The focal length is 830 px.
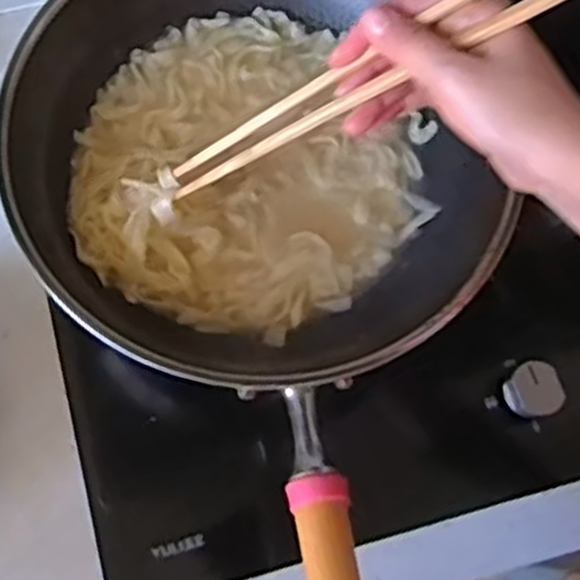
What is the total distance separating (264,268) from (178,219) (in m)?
0.069

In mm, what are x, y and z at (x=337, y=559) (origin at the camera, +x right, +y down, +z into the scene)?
(22, 134, 444)

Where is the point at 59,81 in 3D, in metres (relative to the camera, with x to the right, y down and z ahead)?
(-0.161, -0.145, 0.556)

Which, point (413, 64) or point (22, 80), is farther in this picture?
point (22, 80)

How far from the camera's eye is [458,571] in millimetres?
620

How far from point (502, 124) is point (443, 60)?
1.58 inches

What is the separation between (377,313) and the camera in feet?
1.819

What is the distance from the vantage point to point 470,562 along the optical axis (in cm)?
62.3

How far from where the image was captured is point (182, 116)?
23.33 inches

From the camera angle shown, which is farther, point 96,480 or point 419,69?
point 96,480

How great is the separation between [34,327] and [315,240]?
0.221 m

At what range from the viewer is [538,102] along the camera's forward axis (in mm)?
379

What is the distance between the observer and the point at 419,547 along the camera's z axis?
620 millimetres

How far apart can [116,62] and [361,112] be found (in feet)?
0.805

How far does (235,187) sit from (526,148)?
0.246m

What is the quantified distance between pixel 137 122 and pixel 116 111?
0.018 metres

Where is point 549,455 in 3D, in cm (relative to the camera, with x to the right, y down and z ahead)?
(25.4, 16.0, 88.5)

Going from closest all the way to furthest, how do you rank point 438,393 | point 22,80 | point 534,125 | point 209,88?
point 534,125, point 22,80, point 209,88, point 438,393

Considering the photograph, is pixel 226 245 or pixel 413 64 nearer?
pixel 413 64

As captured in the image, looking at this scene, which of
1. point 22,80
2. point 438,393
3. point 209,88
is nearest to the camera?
point 22,80

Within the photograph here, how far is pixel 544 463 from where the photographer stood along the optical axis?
0.885m

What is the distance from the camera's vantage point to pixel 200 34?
1.998ft

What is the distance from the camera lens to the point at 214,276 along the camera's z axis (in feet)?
1.829
